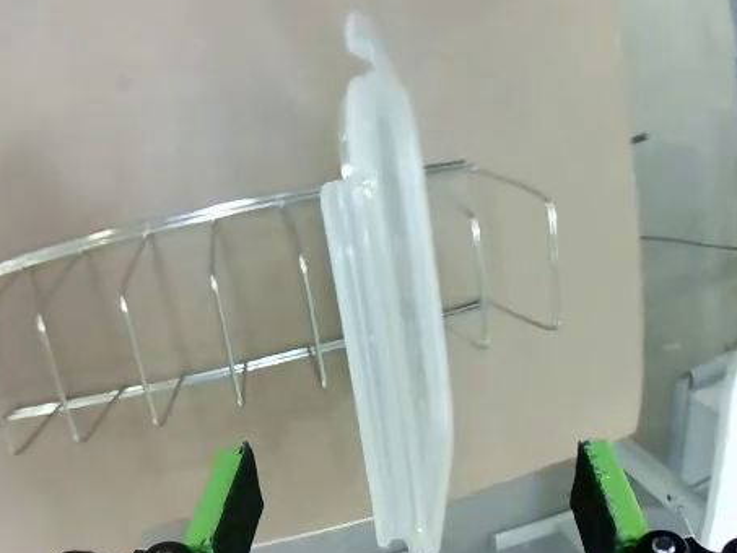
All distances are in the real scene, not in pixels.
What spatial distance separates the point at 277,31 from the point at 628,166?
239 millimetres

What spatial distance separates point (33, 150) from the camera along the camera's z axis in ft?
0.932

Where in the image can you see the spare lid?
(392, 357)

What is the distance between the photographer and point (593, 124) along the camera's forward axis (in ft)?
1.153

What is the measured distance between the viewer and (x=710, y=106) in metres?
1.364

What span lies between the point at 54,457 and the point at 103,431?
0.041m

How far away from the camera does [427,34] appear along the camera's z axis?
1.040 feet

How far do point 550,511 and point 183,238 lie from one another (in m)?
1.508

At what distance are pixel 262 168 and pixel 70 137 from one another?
10.9cm

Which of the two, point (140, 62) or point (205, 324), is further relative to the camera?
point (205, 324)

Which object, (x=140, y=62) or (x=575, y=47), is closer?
(x=140, y=62)

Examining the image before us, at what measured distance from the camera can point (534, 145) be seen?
345 mm

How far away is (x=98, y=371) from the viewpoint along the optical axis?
31.7 centimetres

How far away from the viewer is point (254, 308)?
1.080 ft

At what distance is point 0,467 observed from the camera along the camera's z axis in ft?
1.034

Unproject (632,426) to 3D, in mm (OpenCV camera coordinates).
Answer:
(201, 115, 410)

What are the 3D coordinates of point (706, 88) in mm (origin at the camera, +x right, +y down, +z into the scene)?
(909, -506, 1353)

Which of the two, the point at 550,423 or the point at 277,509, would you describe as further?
the point at 550,423
